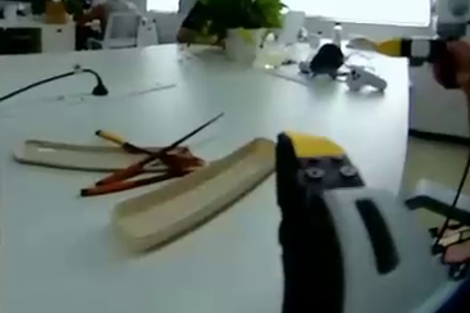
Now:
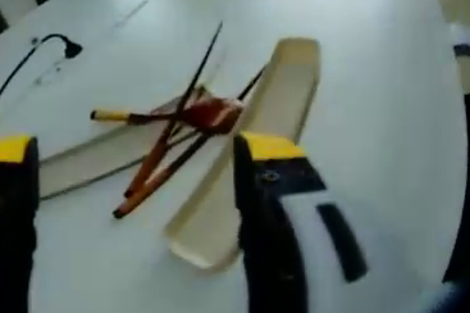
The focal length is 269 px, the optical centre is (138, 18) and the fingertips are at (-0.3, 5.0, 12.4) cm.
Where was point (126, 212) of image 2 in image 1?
[91, 194]
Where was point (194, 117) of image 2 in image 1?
[173, 160]
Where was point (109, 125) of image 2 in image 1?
[107, 142]
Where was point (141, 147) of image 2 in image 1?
[123, 163]
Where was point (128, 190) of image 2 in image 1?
[100, 182]
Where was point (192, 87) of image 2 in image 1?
[177, 144]
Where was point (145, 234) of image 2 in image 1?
[100, 211]
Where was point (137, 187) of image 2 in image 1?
[107, 183]
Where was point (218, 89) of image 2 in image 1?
[197, 153]
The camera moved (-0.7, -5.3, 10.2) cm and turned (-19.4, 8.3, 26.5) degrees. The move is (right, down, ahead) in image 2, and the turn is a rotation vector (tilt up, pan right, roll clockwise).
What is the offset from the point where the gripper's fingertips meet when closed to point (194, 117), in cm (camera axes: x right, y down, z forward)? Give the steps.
Match in image 1: (173, 160)
Lens distortion: too large to triangulate
Depth by eye ≈ 24.7 cm
Right of the camera ≈ 5.4 cm
Down from the camera ≈ 9.7 cm
From the fingertips = (right, down, depth) - fingertips = (5.4, 9.7, 24.7) - (-0.3, 5.0, 12.4) = (5.7, 4.7, 12.3) cm
Between the fingers? no
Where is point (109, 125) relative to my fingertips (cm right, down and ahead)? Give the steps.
Match in image 1: (107, 142)
Lens distortion: too large to triangulate
Depth by eye ≈ 30.0 cm
Right of the camera ≈ -3.5 cm
Down from the camera ≈ 12.7 cm
From the fingertips = (right, down, depth) - fingertips = (-3.5, 12.7, 30.0) - (-0.3, 5.0, 12.4) = (-3.2, 7.7, 17.6) cm
Between the fingers? no
